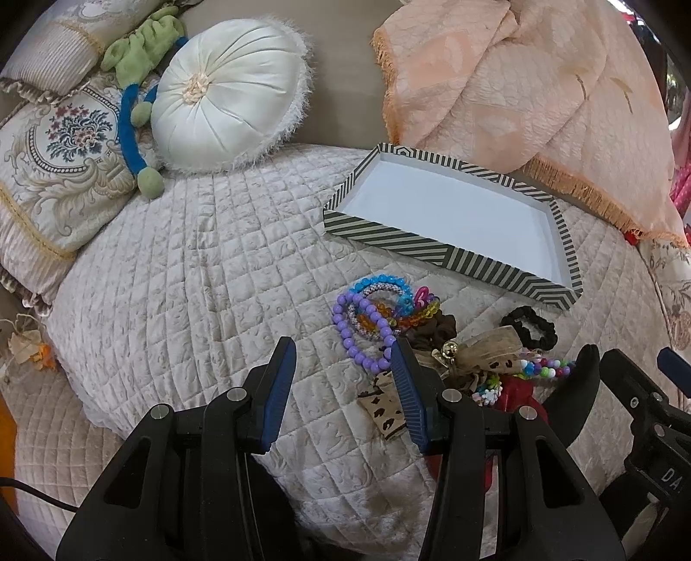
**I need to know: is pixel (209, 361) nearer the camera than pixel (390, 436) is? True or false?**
False

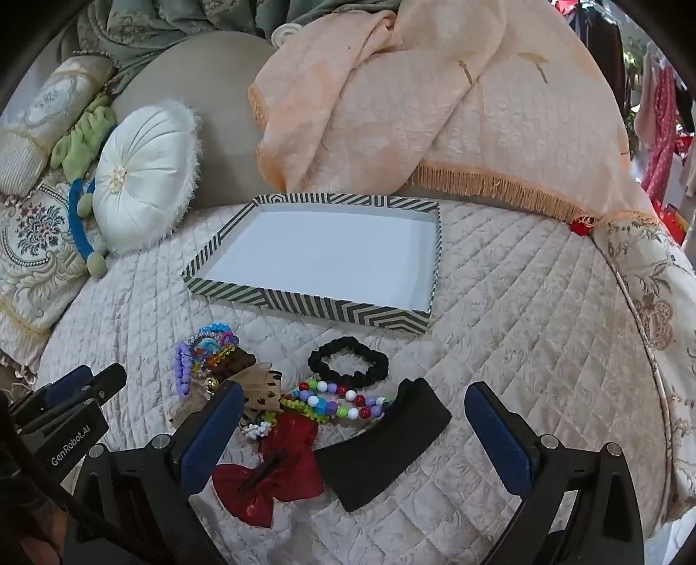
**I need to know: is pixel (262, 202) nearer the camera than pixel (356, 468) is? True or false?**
False

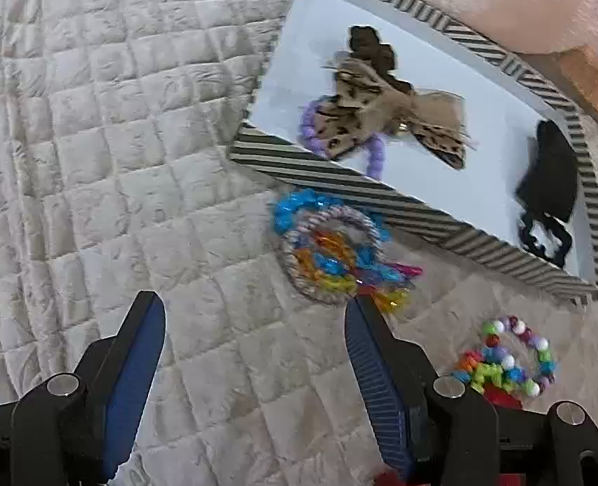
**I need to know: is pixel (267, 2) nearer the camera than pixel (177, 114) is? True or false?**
False

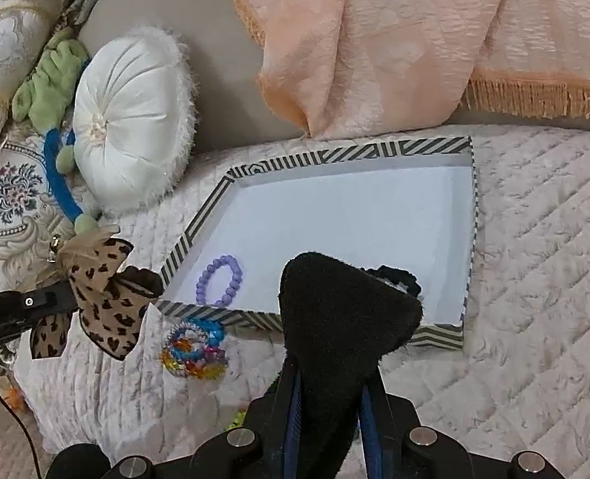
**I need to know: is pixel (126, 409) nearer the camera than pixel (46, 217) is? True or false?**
True

